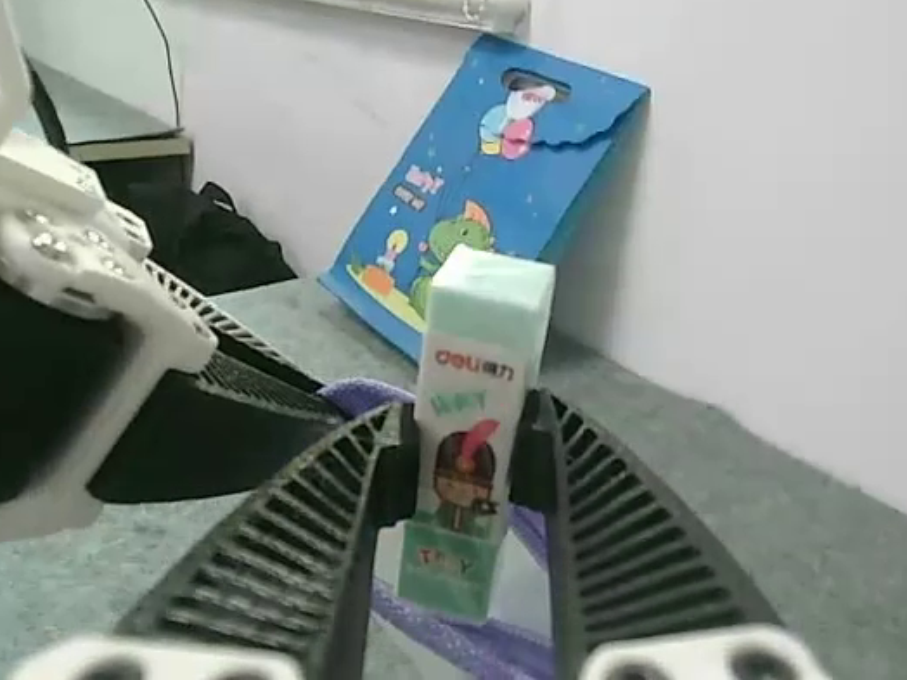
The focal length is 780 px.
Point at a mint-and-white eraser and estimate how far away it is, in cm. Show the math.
Location: (473, 419)
Edge pixels: (417, 425), (512, 442)
Size in pixels = √((512 − 417)² + (442 − 425)²) = 97 px
Real size ≈ 1.5 cm
Depth = focal length × real size ÷ size in pixels = 780 × 1.5 ÷ 97 = 12.1 cm
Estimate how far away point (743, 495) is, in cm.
46.6
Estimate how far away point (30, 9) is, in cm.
157.4
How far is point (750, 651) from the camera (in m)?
0.072
